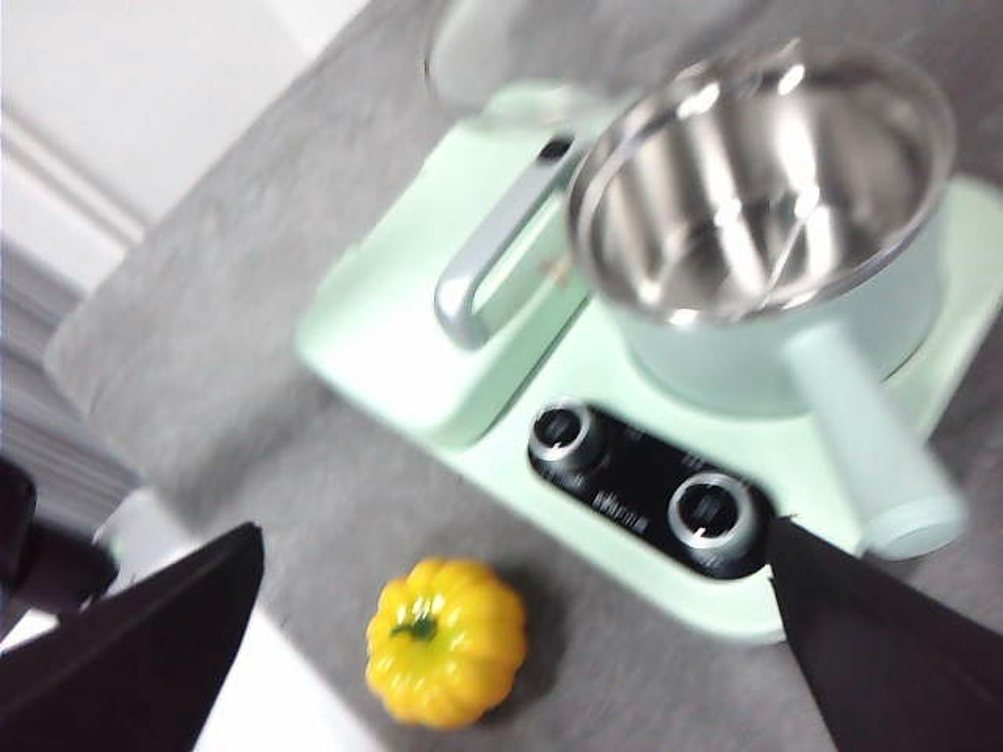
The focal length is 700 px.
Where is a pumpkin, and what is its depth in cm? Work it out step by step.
Position in the image: (447, 643)
Edge pixels: (366, 641), (525, 647)
Apparent span = sqrt((525 - 366)**2 + (647 - 641)**2) = 159 px
True span ~ 8.1 cm
Depth = focal length * true span / apparent span = 700 * 8.1 / 159 = 35.7 cm
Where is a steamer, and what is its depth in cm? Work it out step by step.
Position in the image: (768, 188)
Edge pixels: (608, 306), (940, 298)
Apparent span = sqrt((940 - 608)**2 + (306 - 298)**2) = 332 px
True span ~ 14.2 cm
Depth = focal length * true span / apparent span = 700 * 14.2 / 332 = 29.9 cm
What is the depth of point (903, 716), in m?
0.086
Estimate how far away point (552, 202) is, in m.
0.390
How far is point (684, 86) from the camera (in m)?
0.316
